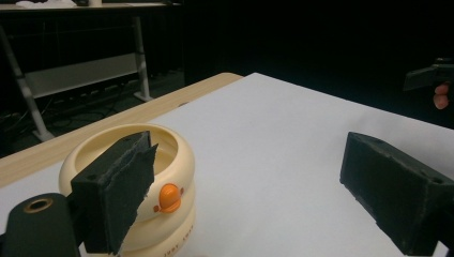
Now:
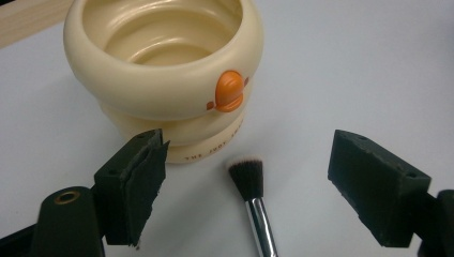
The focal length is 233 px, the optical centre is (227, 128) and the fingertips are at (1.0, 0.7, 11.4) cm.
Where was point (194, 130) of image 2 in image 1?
[149, 231]
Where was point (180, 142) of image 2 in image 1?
[137, 245]
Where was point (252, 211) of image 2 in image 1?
out of view
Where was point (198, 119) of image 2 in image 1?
[151, 221]
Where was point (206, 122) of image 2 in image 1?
[157, 224]
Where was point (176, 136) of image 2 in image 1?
[134, 239]
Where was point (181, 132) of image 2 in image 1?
[138, 234]
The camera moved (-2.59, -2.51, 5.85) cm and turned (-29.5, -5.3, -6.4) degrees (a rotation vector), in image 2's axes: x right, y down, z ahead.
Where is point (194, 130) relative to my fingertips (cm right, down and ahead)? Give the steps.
Same point in image 1: (149, 231)
Lens distortion: small
With the camera's turn undone = (149, 231) rotated by (29.5, 5.3, 6.4) degrees = (174, 97)
Shift in y = 97 − 130 = -33 px
Pixels from centre = 97 − 128 = -31 px
Depth = (focal length × move down − pixels from centre × move ahead) / shift = (233 × (-2.51) − (-31) × 5.85) / (-33) = (-584.83 − (-181.35)) / (-33) = -403.48 / (-33) = 12.2 cm
Right of the camera = (x − centre x) × depth / focal length = (194 − 227) × 12.2 / 233 = -1.7 cm
Down from the camera = (y − centre y) × depth / focal length = (130 − 128) × 12.2 / 233 = 0.1 cm
From the fingertips = (right, down, depth) − fingertips = (-1.7, 0.1, 12.2) − (1.0, 0.7, 11.4) = (-2.7, -0.6, 0.8) cm
Between the fingers? maybe
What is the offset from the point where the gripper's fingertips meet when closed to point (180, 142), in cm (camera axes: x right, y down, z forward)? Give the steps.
Same point in image 1: (137, 245)
Lens distortion: small
With the camera's turn undone = (137, 245) rotated by (29.5, 5.3, 6.4) degrees = (164, 107)
Shift in y = 107 − 142 = -35 px
Pixels from centre = 107 − 128 = -21 px
Depth = (focal length × move down − pixels from centre × move ahead) / shift = (233 × (-2.51) − (-21) × 5.85) / (-35) = (-584.83 − (-122.85)) / (-35) = -461.98 / (-35) = 13.2 cm
Right of the camera = (x − centre x) × depth / focal length = (180 − 227) × 13.2 / 233 = -2.7 cm
Down from the camera = (y − centre y) × depth / focal length = (142 − 128) × 13.2 / 233 = 0.8 cm
From the fingertips = (right, down, depth) − fingertips = (-2.7, 0.8, 13.2) − (1.0, 0.7, 11.4) = (-3.7, 0.1, 1.8) cm
Between the fingers? no
